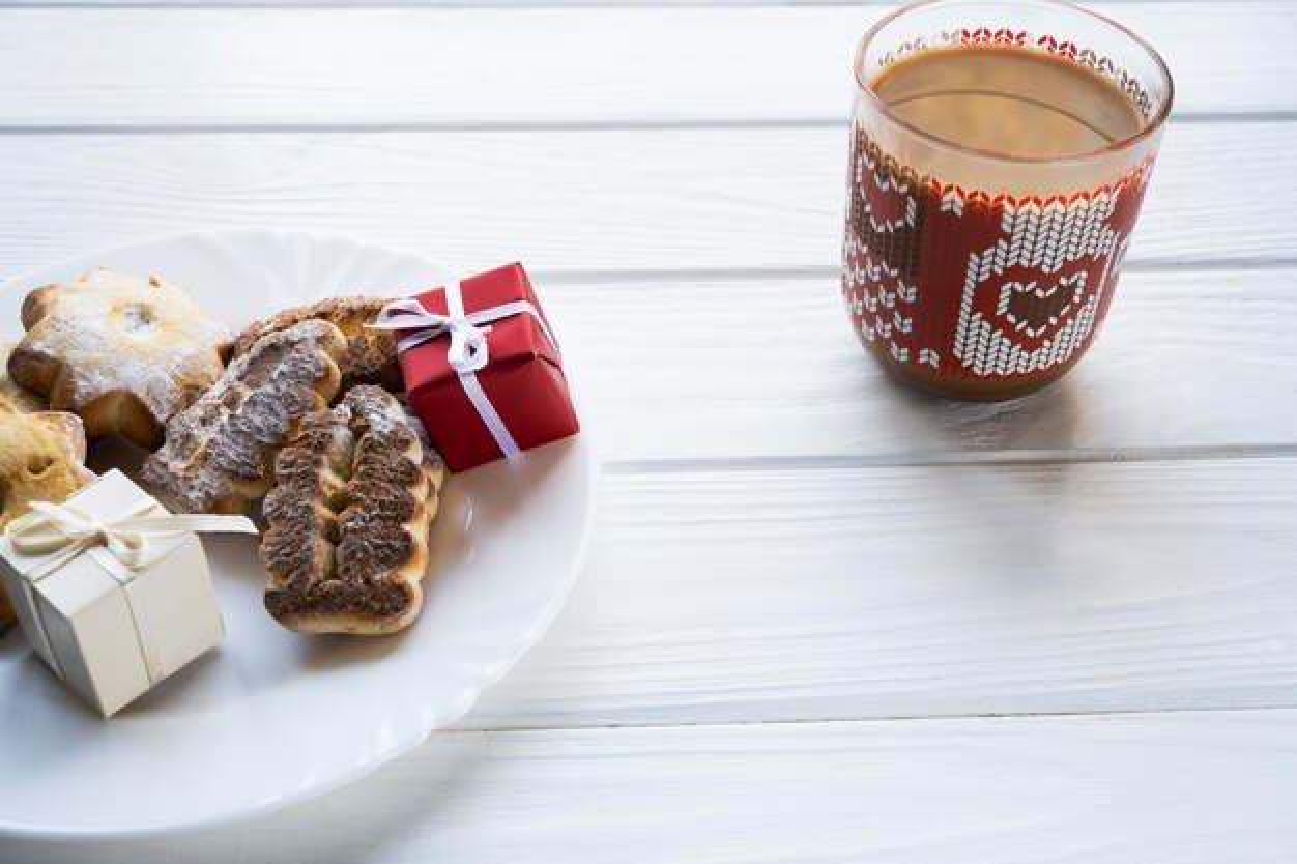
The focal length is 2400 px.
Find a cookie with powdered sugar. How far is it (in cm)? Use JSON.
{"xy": [245, 421], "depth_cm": 62.7}
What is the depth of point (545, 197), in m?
0.747
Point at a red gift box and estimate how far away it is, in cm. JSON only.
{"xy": [483, 367], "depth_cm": 62.3}
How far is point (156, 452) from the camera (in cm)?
63.6
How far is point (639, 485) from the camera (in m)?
0.649
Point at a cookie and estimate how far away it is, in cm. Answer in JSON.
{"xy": [351, 519], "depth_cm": 59.8}
